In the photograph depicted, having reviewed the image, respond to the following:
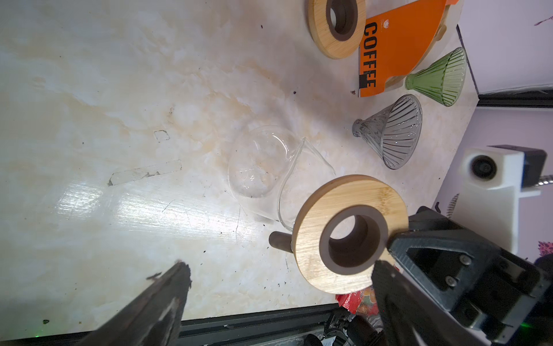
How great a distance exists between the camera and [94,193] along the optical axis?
0.634 ft

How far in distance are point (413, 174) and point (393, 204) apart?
48.1 cm

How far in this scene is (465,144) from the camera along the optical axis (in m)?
0.692

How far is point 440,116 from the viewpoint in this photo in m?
0.541

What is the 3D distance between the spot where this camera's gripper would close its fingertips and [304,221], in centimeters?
5.4

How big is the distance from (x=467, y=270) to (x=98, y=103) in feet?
1.148

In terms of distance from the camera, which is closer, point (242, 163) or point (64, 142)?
point (64, 142)

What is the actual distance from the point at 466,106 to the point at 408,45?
1.799ft

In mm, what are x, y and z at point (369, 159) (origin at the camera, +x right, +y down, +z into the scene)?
(194, -11, 418)

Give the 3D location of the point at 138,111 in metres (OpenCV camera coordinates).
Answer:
(-0.143, -0.050, 0.195)

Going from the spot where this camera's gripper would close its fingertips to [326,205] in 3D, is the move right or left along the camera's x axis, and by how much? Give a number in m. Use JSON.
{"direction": "right", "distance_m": 0.036}

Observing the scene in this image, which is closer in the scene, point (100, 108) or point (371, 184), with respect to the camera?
point (371, 184)

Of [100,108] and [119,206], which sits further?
[119,206]

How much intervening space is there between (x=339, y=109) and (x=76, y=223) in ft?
1.205

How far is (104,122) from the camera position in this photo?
18.5cm

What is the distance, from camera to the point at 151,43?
18.8cm

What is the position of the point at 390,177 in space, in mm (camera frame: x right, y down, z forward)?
(278, 29, 484)

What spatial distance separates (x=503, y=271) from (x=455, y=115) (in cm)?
61.0

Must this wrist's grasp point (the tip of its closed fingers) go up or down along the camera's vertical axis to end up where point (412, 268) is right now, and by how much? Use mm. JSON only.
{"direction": "down", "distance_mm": 30}

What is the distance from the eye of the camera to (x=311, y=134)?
1.042 feet

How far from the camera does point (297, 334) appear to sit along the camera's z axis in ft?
1.409

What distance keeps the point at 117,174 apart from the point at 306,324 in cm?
46.9

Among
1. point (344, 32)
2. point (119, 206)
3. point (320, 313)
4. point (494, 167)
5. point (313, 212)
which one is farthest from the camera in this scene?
point (320, 313)

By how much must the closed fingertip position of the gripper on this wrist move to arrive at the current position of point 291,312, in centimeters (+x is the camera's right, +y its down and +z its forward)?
(2.5, 23.4, 30.6)

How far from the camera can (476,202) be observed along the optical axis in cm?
18.0

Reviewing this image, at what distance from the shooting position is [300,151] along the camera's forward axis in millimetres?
315

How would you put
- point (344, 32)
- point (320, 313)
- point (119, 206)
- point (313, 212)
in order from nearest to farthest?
point (313, 212), point (119, 206), point (344, 32), point (320, 313)
